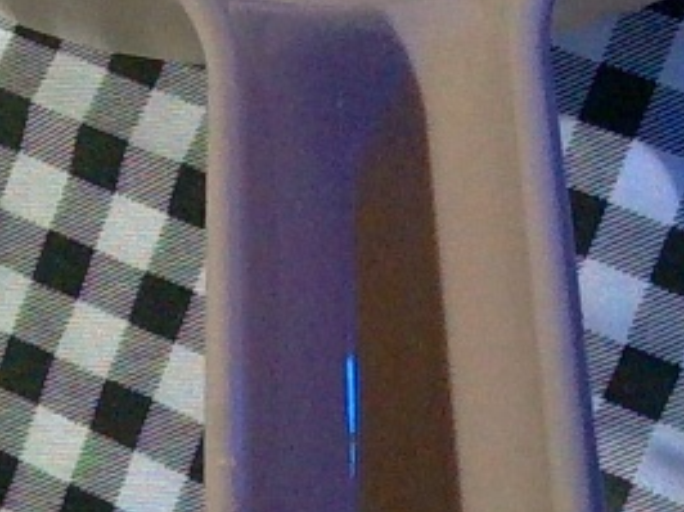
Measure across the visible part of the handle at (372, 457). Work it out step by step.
Actual span ~ 2.6 cm
Endpoints: (208, 464), (589, 450)
Span in the image = sqrt((589 - 208)**2 + (464 - 450)**2) = 381 px
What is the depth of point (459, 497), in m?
0.084
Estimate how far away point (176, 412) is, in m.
0.180
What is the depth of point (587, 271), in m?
0.168
